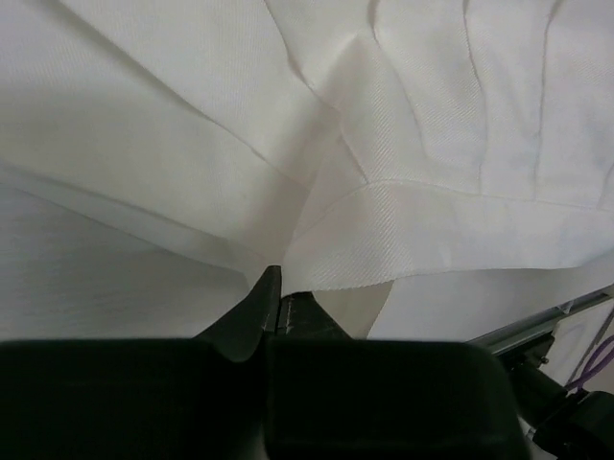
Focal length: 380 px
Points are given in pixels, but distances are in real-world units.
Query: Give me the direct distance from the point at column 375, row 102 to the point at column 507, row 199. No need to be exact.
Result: 0.12 m.
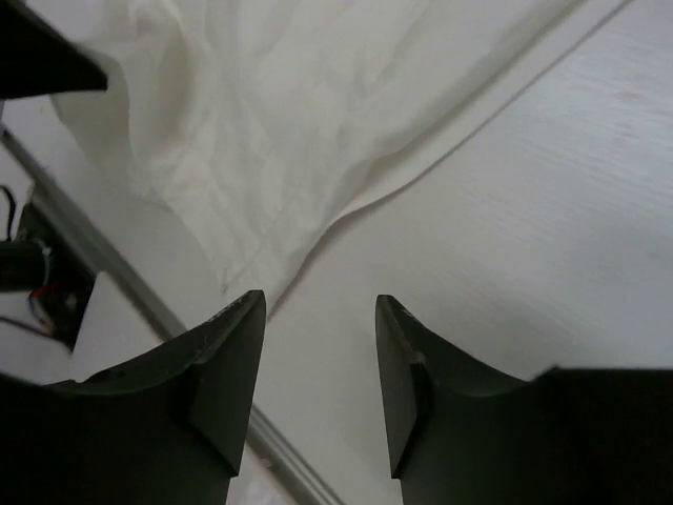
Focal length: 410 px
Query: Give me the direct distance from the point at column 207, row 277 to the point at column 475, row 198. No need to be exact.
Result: 0.23 m.
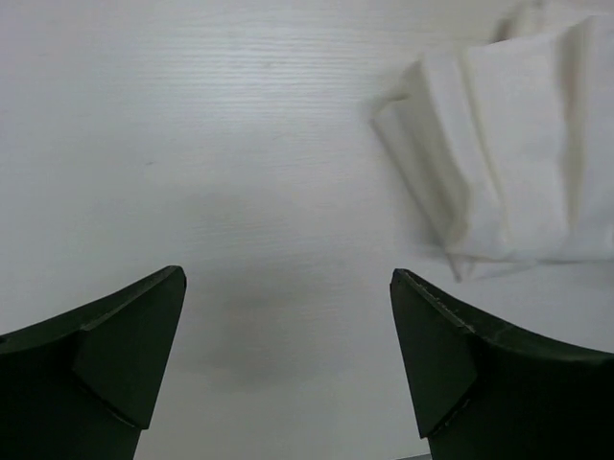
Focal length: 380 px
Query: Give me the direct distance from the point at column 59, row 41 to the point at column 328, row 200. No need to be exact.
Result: 0.22 m.
